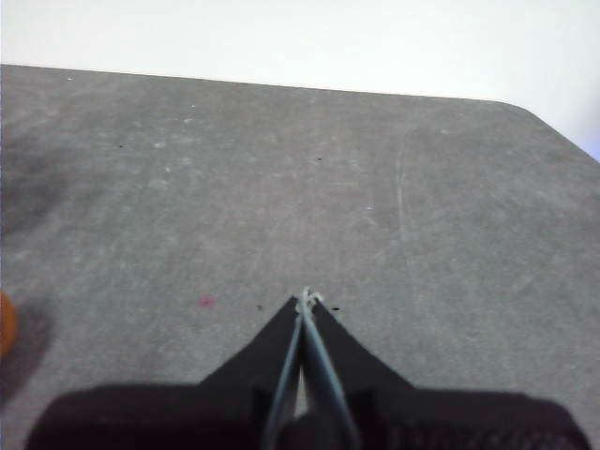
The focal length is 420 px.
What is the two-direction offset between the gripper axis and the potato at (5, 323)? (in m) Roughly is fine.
It's 0.16 m to the left and 0.06 m down.
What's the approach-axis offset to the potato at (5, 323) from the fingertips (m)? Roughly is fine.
Close to 0.08 m.
